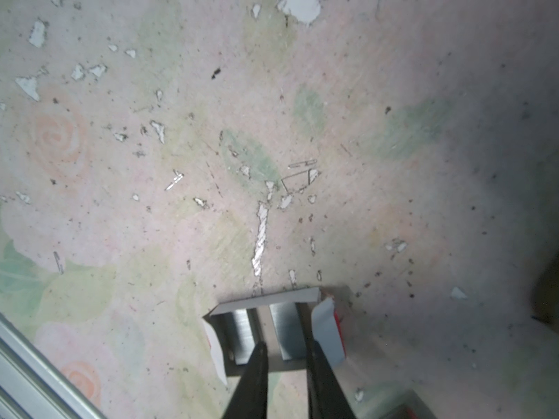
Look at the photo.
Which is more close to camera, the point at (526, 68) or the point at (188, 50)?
the point at (526, 68)

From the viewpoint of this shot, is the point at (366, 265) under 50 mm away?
no

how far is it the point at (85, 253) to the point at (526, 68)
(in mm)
roughly 212 mm

